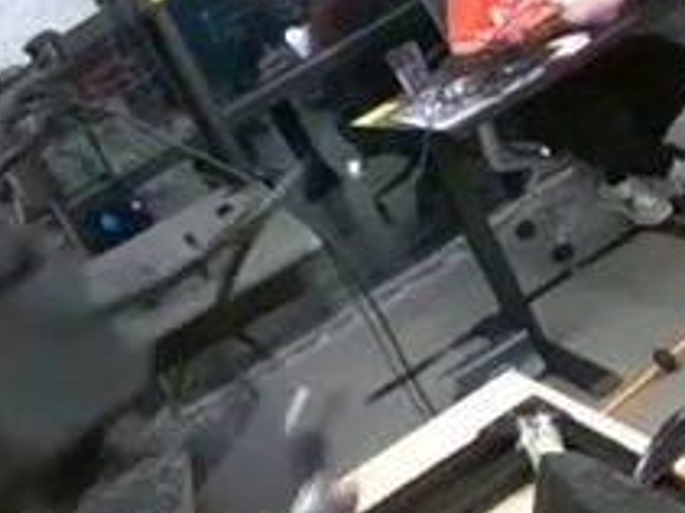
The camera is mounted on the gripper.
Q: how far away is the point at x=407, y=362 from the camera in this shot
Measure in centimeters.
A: Approx. 329.2cm
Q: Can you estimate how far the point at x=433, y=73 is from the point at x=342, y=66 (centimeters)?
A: Approx. 89.4cm
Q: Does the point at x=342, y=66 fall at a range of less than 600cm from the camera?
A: Yes
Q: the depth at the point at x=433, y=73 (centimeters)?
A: Approx. 294.5cm
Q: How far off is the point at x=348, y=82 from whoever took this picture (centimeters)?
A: Approx. 380.6cm
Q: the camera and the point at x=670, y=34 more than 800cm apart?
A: No
